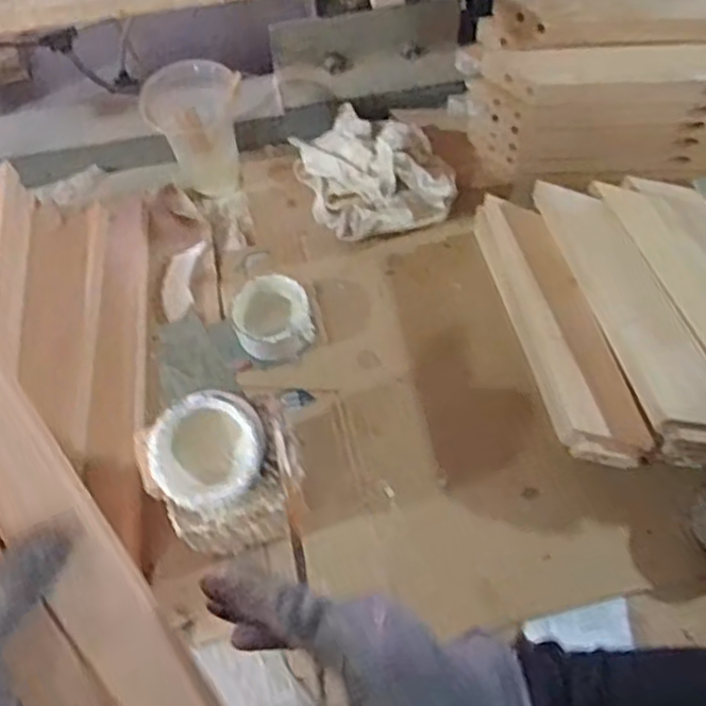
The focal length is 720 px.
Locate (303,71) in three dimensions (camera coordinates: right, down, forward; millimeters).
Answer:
(-64, -360, 906)

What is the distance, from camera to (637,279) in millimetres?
693

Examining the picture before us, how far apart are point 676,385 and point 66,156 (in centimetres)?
76.0

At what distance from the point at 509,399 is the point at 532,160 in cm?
29.6

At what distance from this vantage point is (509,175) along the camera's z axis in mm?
882

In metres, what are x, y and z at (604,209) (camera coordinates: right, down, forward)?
(0.251, -0.144, 0.726)

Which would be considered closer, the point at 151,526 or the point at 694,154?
the point at 151,526

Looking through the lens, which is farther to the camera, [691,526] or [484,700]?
[691,526]

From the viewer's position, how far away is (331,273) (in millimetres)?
831

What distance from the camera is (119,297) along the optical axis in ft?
2.561

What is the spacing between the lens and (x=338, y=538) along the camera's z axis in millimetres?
685

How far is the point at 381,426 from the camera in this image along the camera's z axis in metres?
0.755

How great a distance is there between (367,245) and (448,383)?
19.5 centimetres

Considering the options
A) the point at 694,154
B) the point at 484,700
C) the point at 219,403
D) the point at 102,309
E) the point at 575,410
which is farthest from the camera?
the point at 694,154

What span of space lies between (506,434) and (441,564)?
0.467ft

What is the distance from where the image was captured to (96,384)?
0.730 metres

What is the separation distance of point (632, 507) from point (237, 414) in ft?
1.271

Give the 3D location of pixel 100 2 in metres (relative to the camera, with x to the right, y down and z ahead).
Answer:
(-0.256, -0.355, 0.707)

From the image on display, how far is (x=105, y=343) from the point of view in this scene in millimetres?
750

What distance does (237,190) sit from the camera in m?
0.901

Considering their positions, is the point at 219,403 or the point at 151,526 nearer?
the point at 219,403

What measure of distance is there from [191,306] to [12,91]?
149.8 cm

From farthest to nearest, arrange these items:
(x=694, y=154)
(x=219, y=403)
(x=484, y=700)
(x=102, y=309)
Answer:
1. (x=694, y=154)
2. (x=102, y=309)
3. (x=219, y=403)
4. (x=484, y=700)
